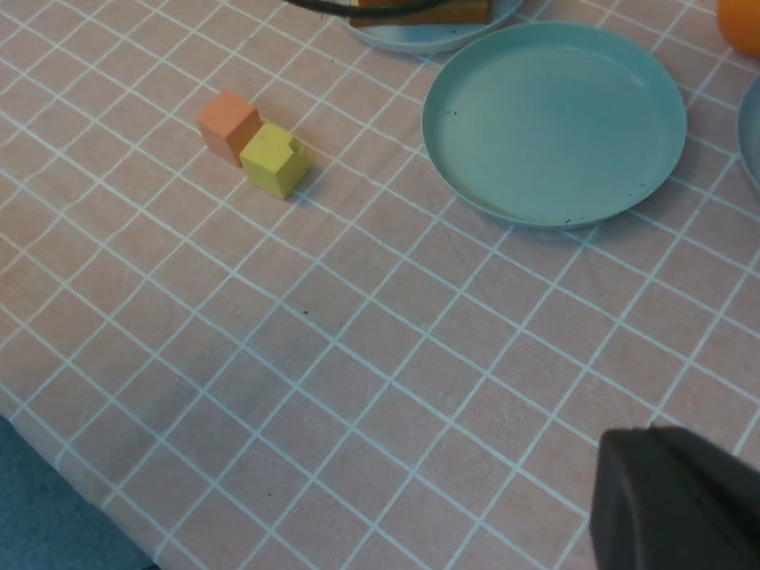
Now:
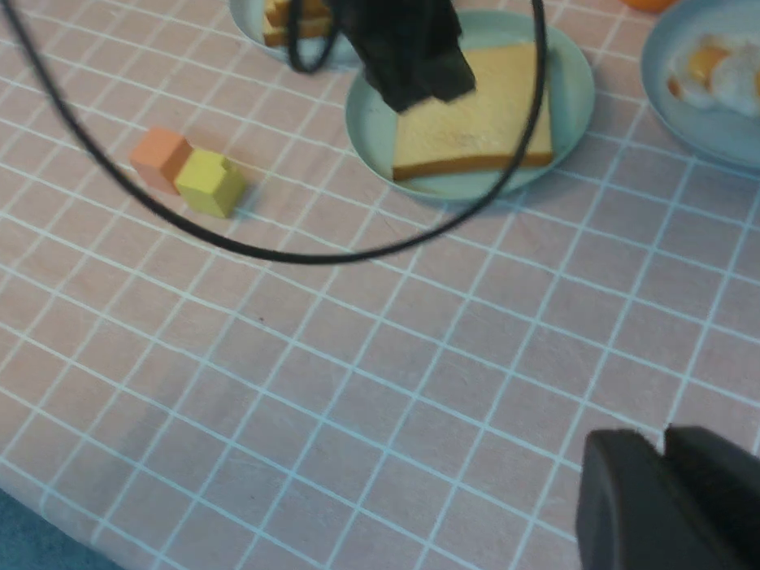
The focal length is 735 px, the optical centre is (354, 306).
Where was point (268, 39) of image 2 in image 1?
[354, 15]
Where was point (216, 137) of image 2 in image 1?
[286, 113]
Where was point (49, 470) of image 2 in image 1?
[71, 426]
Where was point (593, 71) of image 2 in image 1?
[687, 112]
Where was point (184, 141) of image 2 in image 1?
[254, 112]
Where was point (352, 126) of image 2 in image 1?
[428, 125]
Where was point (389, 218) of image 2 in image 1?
[451, 230]
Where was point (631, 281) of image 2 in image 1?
[692, 344]
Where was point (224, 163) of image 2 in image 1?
[293, 142]
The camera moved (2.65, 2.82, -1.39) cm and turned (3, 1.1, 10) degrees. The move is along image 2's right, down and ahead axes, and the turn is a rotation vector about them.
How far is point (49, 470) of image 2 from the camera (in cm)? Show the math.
Match in image 1: (71, 426)
Lens distortion: small
Corrected for the turn = (71, 426) rotated by (-3, -1.1, -10) degrees = (80, 516)
Disparity in y = 516 − 470 = 46 px
Pixels from centre = 516 − 306 = 210 px
Depth = (focal length × move down − pixels from centre × move ahead) / disparity = (735 × 2.82 − 210 × (-1.39)) / 46 = (2072.7 − (-291.9)) / 46 = 2364.6 / 46 = 51.4 cm
